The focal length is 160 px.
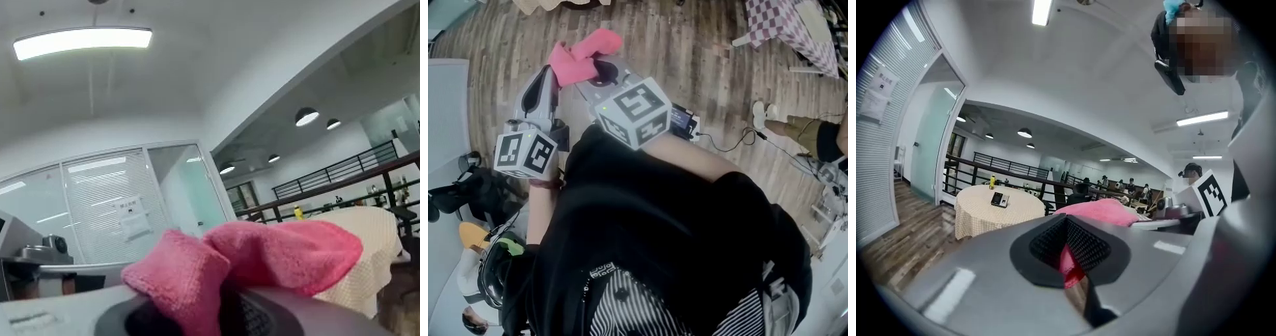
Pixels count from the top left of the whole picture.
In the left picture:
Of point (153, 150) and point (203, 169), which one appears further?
point (203, 169)

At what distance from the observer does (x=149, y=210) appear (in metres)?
1.996

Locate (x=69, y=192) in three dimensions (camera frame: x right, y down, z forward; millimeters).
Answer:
(-1789, 239, 1547)

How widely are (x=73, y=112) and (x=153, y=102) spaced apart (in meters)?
1.398

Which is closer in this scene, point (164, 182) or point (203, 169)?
point (164, 182)

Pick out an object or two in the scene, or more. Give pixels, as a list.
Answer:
- cloth [287,253]

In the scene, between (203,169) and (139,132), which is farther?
(203,169)

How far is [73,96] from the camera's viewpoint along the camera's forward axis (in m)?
2.066

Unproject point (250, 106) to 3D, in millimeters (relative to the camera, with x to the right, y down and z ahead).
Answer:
(581, -900, 2220)

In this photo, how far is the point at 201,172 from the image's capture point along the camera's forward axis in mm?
2922

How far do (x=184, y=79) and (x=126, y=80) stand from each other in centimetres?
115.3

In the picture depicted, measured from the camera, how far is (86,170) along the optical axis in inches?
69.88

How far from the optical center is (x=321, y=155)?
22.356 ft

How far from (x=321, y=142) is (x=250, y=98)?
654.7cm

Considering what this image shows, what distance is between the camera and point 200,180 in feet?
9.404

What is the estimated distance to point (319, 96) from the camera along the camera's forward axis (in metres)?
5.391

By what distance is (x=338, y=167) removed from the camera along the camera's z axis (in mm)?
6315

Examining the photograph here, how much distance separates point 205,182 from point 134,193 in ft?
4.314
